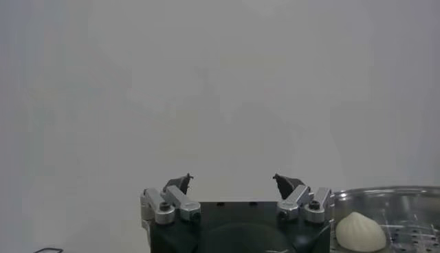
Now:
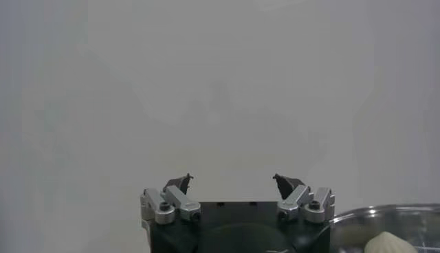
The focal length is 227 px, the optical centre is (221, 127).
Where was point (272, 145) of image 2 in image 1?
[254, 135]
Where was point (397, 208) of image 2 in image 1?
[365, 191]
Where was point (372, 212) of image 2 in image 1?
[344, 196]
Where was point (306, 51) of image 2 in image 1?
[287, 46]
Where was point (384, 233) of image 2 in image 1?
[353, 213]
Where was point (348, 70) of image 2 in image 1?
[326, 64]
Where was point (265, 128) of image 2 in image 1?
[247, 119]
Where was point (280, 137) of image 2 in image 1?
[262, 128]
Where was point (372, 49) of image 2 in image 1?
[348, 45]
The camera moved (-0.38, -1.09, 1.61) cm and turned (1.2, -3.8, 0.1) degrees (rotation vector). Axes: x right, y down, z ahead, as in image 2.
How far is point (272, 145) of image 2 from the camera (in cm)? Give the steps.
Same point in image 1: (254, 135)
Lens distortion: small
Corrected for the turn = (254, 135) rotated by (-1.2, 3.8, -0.1) degrees = (270, 140)
Shift in y = 140 - 145 = -5 px, too small to triangulate
Estimated depth ~ 56.7 cm
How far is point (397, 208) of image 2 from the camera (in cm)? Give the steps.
Same point in image 1: (365, 191)
Lens distortion: small
Corrected for the turn = (365, 191) rotated by (-1.2, 3.8, -0.1) degrees = (388, 199)
Shift in x = 388 - 397 = -9 px, too small to triangulate
Estimated depth ~ 40.8 cm
